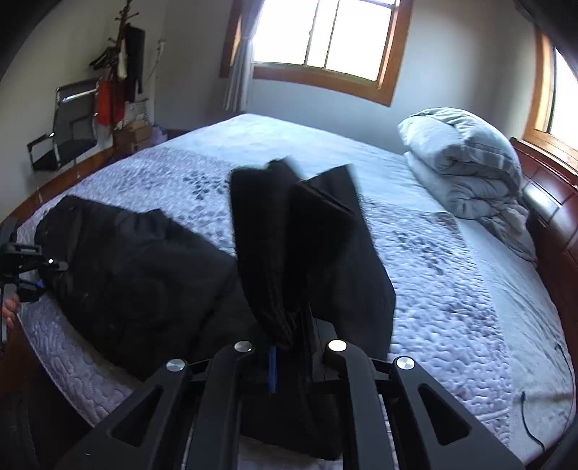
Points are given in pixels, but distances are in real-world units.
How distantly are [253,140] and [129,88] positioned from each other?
1.513 m

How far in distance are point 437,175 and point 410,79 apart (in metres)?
1.341

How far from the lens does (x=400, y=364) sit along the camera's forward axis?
0.062 metres

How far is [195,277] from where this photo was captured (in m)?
0.253

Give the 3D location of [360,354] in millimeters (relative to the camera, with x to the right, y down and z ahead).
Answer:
(26, 38, 70)

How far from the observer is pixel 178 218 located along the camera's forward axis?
423 millimetres

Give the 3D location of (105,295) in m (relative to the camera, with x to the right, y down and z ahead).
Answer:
(-0.222, 0.059, 0.196)

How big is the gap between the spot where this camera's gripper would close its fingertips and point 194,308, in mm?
145

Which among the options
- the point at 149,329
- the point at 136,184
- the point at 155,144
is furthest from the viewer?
the point at 155,144

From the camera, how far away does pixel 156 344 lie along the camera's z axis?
185mm

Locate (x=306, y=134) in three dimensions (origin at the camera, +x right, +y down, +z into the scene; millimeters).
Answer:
(107, -672, 1210)

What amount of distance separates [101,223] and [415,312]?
0.569 m

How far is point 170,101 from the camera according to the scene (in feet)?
6.207

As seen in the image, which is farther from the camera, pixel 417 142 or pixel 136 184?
pixel 417 142

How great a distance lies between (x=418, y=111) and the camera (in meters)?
1.480

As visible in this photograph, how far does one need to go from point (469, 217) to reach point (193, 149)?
1199 millimetres

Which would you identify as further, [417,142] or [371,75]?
[371,75]

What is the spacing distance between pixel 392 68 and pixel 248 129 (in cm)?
147.5

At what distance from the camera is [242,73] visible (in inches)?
59.93

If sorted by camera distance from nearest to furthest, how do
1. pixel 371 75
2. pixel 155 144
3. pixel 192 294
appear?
pixel 192 294
pixel 371 75
pixel 155 144

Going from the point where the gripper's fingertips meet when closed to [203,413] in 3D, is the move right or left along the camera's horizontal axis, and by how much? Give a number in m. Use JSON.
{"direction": "left", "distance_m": 0.024}

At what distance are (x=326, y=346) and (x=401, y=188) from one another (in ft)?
3.056

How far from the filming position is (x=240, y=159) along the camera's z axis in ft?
2.528

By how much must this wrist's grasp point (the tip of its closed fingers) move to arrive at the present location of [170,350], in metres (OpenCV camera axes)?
(-0.121, 0.068, 0.056)

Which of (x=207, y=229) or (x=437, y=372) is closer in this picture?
(x=437, y=372)

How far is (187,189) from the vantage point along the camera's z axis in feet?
1.717

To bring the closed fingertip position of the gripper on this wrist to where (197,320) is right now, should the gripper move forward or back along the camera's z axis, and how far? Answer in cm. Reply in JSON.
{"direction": "forward", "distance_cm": 8.5}
